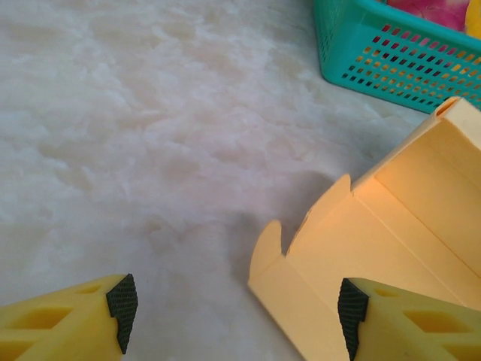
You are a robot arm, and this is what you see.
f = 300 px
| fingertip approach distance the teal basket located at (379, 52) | 26.2 centimetres. |
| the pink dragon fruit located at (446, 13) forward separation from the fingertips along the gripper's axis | 30.5 centimetres. |
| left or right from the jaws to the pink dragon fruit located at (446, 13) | Right. |
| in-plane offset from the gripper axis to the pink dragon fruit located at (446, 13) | Right: 23.0 centimetres / up: 9.8 centimetres. |
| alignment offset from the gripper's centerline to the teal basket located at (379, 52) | Right: 14.6 centimetres / up: 6.0 centimetres. |
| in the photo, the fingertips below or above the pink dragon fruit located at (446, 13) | Below. |
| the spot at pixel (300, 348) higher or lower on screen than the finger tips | Lower. |
